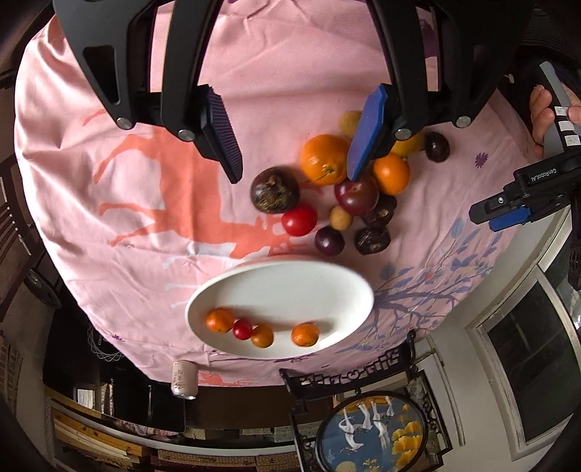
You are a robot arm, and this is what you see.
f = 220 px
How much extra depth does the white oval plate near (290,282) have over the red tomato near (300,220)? 76mm.
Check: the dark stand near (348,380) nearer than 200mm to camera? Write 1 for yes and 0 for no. 0
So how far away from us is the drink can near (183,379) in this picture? 379mm.
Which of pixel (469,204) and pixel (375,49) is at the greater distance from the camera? Pixel (469,204).
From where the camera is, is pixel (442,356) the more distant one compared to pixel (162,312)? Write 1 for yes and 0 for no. 1
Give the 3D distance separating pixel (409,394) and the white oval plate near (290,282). 1744mm.
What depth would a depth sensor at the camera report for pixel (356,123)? 148mm.
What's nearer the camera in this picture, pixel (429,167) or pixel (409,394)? Pixel (429,167).
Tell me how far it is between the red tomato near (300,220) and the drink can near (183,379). 460mm.
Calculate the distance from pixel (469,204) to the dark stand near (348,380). 547mm.
